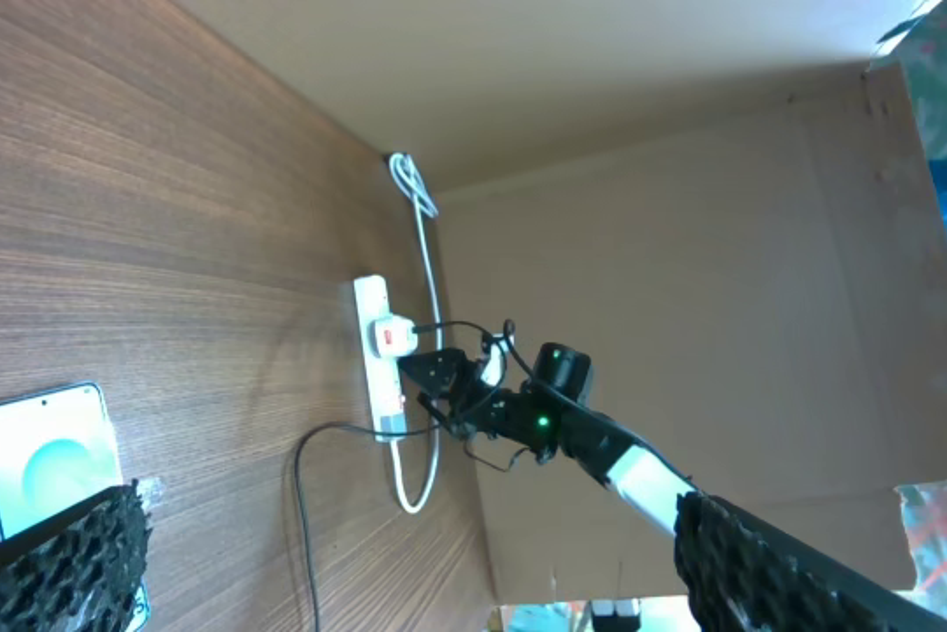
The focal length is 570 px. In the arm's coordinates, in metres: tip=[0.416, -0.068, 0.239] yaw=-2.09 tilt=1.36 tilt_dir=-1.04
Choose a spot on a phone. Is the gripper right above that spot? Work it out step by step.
Phone: pixel (44, 438)
Where the gripper would land: left of the picture
Gap right in the picture ~ 0.091 m
Gap up in the picture ~ 0.080 m
Picture right, in the arm's axes = (cos(yaw), sin(yaw)) = (cos(-2.09), sin(-2.09)) = (-0.496, -0.868)
Picture up, in the arm's axes = (-sin(yaw), cos(yaw)) = (0.868, -0.496)
Move = gap right * picture right + gap up * picture up = 0.091 * (-0.496, -0.868) + 0.080 * (0.868, -0.496) = (0.024, -0.119) m
Goal = tip + move = (0.416, -0.068) + (0.024, -0.119) = (0.440, -0.187) m
Distance to move = sqrt(0.024**2 + (-0.119)**2) = 0.121 m
Lined up (within 0.02 m)? 0.121 >= 0.02, so no
